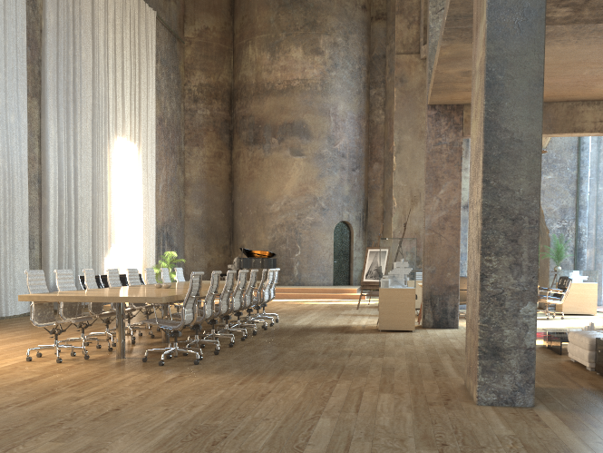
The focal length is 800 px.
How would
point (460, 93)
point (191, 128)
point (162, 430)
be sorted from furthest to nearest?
point (191, 128)
point (460, 93)
point (162, 430)

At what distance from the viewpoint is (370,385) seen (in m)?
7.29

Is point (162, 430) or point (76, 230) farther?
point (76, 230)

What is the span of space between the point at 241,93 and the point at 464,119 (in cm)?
1623

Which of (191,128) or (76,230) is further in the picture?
(191,128)

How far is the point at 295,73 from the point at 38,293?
66.8 feet

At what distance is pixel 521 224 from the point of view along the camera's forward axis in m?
6.34

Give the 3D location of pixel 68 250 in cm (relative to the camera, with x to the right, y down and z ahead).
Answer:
(-528, 53, 1790)

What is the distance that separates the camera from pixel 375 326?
1429 cm

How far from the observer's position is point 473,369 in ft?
21.6

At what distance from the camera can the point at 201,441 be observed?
4865 mm

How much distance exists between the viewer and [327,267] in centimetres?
2795

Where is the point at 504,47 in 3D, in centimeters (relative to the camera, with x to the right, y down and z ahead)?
(156, -136, 642)

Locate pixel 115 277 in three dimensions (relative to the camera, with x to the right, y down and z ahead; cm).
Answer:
(-276, 75, 1170)

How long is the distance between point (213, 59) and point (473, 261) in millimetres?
23839

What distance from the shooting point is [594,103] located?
45.3 ft

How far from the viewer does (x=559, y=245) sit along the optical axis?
63.2 ft

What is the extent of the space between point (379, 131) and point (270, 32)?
5.21 m

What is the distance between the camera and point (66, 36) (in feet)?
59.7

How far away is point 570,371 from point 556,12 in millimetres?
3642

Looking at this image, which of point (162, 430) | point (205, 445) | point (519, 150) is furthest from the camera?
point (519, 150)

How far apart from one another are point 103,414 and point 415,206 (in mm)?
16018

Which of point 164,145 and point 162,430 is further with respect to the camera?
point 164,145
